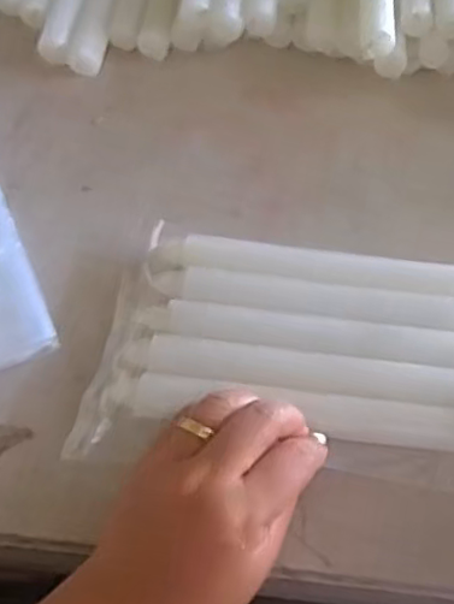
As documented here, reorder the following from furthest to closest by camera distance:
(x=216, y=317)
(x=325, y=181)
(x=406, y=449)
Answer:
(x=325, y=181) → (x=216, y=317) → (x=406, y=449)

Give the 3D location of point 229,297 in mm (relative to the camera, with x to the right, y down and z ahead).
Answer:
(3, -3, 408)

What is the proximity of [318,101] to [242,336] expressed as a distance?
213 mm

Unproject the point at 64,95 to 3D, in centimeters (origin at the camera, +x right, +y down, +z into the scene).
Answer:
(-11.0, -14.4, 52.8)

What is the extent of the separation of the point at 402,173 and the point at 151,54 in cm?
21.0

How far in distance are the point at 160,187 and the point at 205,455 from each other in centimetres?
22.4

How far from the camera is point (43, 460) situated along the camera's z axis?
0.382 m

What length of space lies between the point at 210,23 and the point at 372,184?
172 mm

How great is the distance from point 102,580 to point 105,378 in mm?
108

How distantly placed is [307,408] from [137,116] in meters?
0.260

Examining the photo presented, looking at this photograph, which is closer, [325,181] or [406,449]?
[406,449]

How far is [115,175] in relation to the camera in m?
0.489

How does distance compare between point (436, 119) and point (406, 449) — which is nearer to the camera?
point (406, 449)

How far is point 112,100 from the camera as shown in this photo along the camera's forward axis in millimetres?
529

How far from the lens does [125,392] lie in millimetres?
381

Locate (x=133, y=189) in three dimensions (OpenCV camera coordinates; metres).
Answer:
(-0.058, -0.072, 0.481)

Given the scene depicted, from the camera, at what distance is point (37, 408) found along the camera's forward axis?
0.396m

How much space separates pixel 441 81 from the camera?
1.732 ft

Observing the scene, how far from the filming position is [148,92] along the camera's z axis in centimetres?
53.5

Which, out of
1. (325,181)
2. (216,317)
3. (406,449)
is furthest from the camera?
(325,181)

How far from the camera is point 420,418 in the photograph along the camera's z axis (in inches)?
14.06

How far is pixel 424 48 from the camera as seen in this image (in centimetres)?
50.5
